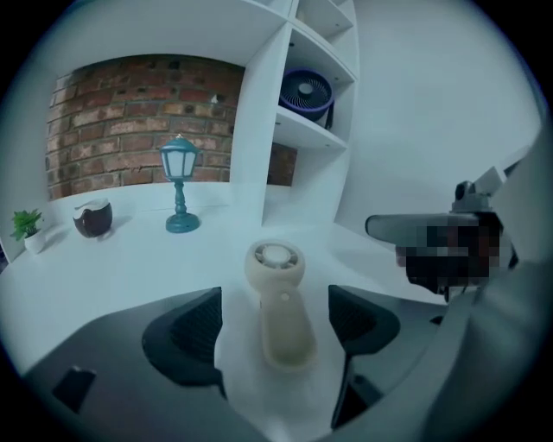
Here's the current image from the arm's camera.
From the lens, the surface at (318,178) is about 18.0 in away.
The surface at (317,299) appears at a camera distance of 6.0 in.
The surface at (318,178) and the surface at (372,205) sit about 10.9 in from each other.
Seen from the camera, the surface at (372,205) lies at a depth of 19.3 in.
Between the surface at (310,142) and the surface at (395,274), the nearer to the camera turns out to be the surface at (395,274).
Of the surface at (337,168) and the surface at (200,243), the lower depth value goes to the surface at (200,243).
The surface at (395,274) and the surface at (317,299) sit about 8.2 in from each other.
